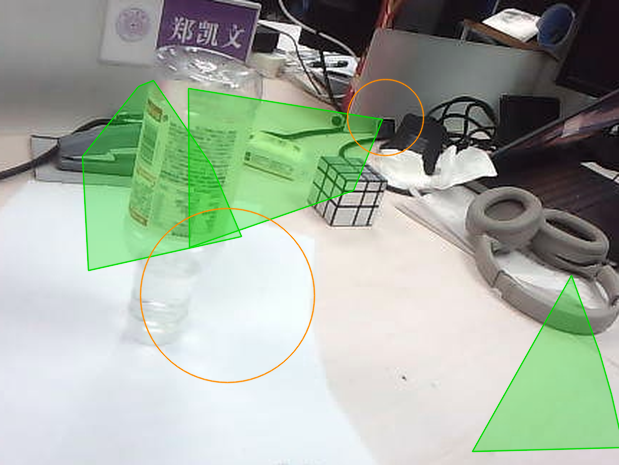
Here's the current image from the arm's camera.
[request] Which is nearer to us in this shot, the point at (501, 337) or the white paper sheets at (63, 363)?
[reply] the white paper sheets at (63, 363)
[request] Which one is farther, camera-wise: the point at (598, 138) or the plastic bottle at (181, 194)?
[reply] the point at (598, 138)
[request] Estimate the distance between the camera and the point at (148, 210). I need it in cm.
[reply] approx. 40.6 cm
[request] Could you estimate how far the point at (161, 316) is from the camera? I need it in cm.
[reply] approx. 45.4 cm
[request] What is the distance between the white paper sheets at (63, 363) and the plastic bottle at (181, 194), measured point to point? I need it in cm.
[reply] approx. 13.6 cm
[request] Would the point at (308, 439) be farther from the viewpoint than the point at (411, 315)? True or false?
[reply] false
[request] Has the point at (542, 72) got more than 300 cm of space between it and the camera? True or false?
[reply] false
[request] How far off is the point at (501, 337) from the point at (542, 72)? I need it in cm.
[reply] approx. 80.1 cm
